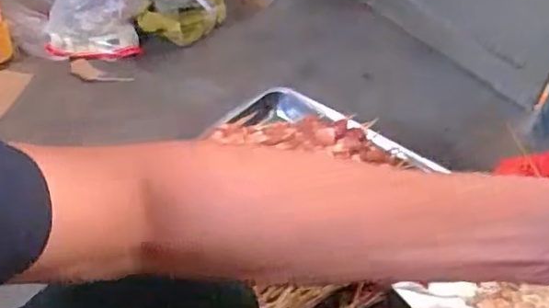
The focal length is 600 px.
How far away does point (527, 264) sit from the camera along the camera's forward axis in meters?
0.33

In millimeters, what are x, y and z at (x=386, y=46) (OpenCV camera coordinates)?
(280, -275, 1673)

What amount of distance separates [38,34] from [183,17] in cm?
37.0

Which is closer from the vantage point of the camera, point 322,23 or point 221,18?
point 221,18

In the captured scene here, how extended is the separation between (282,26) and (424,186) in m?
1.30

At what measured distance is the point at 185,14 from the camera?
1.42 metres

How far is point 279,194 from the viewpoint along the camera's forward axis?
323 millimetres

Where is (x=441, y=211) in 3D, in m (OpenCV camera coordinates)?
(0.083, 0.030, 0.324)

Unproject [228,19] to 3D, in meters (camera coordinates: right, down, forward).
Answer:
(-0.123, -0.339, 1.568)

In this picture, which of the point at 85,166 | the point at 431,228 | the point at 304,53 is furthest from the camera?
the point at 304,53

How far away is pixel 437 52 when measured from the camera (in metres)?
1.72

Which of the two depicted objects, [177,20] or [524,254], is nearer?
[524,254]

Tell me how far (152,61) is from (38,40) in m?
0.28

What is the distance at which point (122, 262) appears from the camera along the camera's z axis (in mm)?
309

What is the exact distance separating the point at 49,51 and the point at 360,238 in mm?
1268

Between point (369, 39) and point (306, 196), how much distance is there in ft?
4.62

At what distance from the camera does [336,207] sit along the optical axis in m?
0.33

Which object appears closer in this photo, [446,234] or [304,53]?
[446,234]

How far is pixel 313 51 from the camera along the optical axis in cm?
159.9

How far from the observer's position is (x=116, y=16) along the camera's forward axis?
1421 millimetres

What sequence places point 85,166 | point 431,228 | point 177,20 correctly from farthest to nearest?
point 177,20 > point 431,228 > point 85,166

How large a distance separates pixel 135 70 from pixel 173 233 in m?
1.24

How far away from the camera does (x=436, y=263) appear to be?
0.34 meters
